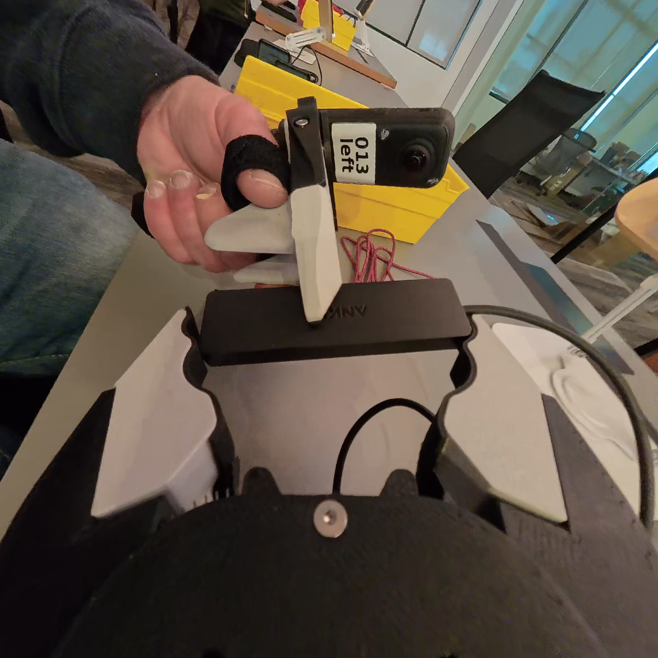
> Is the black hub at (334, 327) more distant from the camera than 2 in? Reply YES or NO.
YES
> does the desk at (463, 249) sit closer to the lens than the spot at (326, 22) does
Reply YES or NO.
YES
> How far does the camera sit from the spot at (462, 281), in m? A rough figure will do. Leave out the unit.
0.42
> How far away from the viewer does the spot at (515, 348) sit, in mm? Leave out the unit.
351
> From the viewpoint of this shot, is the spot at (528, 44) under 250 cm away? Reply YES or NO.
NO
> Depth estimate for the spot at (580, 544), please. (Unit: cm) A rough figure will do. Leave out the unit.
5
